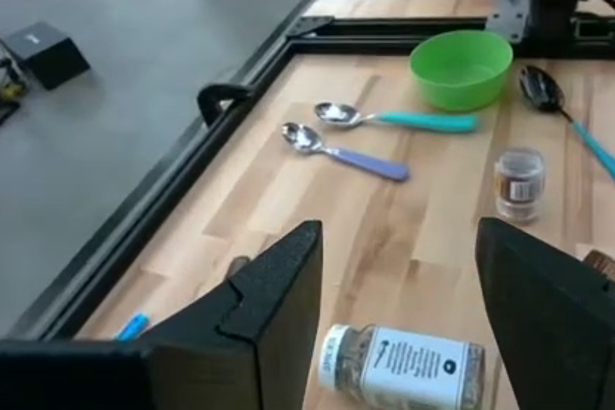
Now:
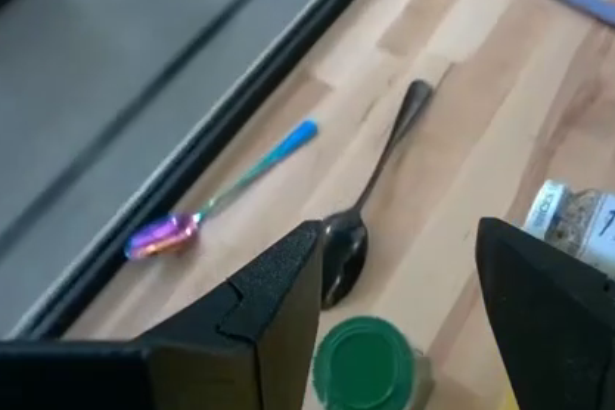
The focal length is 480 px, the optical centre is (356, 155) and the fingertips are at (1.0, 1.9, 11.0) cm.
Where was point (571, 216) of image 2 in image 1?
[354, 353]
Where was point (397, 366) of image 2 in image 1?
out of view
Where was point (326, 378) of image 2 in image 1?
out of view
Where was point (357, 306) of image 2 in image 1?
out of view
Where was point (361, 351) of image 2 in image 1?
out of view
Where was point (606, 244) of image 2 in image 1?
[380, 373]
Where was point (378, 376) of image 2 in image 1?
out of view
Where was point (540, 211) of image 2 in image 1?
[326, 356]
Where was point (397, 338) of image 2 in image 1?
out of view
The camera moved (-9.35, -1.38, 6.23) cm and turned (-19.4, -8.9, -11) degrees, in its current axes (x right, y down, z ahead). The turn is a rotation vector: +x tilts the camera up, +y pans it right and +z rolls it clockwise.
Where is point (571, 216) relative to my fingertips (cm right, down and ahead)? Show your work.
In image 1: (354, 353)
Lens distortion: small
Corrected for the turn = (354, 353) rotated by (19.4, 8.9, 11) degrees = (406, 185)
Shift in x = 406 − 571 = -165 px
Pixels from centre = 406 − 356 = 50 px
Depth = (focal length × move right − pixels from centre × move ahead) / shift = (480 × (-9.35) − 50 × 6.23) / (-165) = (-4488 − 311.5) / (-165) = -4799.5 / (-165) = 29.1 cm
Right of the camera = (x − centre x) × depth / focal length = (571 − 356) × 29.1 / 480 = 13.0 cm
Down from the camera = (y − centre y) × depth / focal length = (216 − 155) × 29.1 / 480 = 3.7 cm
From the fingertips = (right, down, depth) − fingertips = (13.0, 3.7, 29.1) − (1.0, 1.9, 11.0) = (12.0, 1.8, 18.1) cm
Between the fingers? no
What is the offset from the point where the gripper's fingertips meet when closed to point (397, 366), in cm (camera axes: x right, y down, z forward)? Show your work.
In image 1: out of view, so can't triangulate
Depth by eye ≈ 20.3 cm
Right of the camera = (x − centre x) × depth / focal length = (397 − 356) × 20.3 / 480 = 1.7 cm
Down from the camera = (y − centre y) × depth / focal length = (366 − 155) × 20.3 / 480 = 8.9 cm
From the fingertips = (right, down, depth) − fingertips = (1.7, 8.9, 20.3) − (1.0, 1.9, 11.0) = (0.7, 7.0, 9.3) cm
Between the fingers? no
